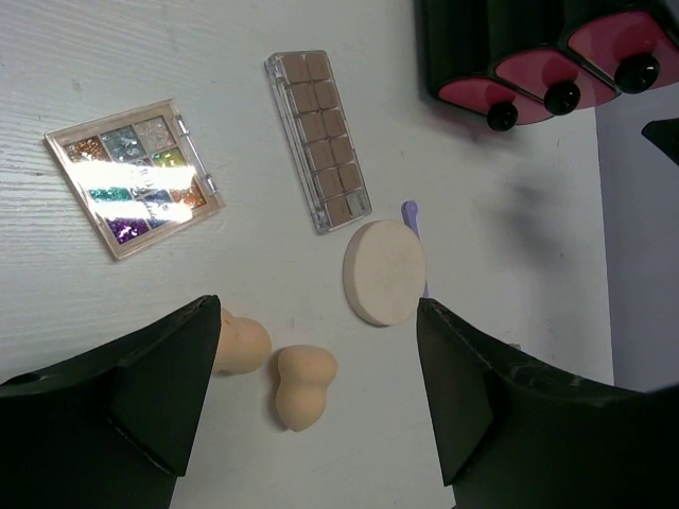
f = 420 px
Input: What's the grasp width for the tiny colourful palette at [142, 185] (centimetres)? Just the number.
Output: 7.2
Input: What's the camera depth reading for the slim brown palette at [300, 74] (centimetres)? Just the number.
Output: 29.5
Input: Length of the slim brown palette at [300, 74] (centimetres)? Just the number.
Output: 12.8
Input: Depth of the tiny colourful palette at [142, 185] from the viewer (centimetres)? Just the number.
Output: 23.4
